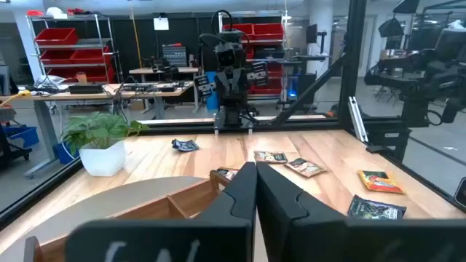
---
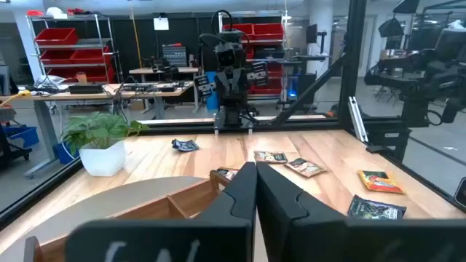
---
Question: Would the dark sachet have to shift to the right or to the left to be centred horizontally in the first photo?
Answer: left

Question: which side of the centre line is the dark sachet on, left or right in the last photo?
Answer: right

